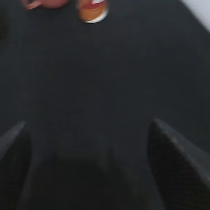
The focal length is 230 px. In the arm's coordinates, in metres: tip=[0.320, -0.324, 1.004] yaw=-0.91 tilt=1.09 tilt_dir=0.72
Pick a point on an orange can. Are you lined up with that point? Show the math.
Orange can: at (92, 4)
Spot straight below the gripper: (106, 205)
Error right in the image ≈ -0.002 m
Error up in the image ≈ 0.309 m
Image right, in the arm's axes = (cos(yaw), sin(yaw)) = (cos(-0.91), sin(-0.91)) = (0.614, -0.790)
Image up, in the arm's axes = (-sin(yaw), cos(yaw)) = (0.790, 0.614)
Move = error right * image right + error up * image up = -0.002 * (0.614, -0.790) + 0.309 * (0.790, 0.614) = (0.243, 0.191) m
Target = tip + move = (0.320, -0.324) + (0.243, 0.191) = (0.563, -0.133) m
Distance to move = sqrt(0.243^2 + 0.191^2) = 0.309 m
Lined up (within 0.02 m)? 0.309 >= 0.02, so no
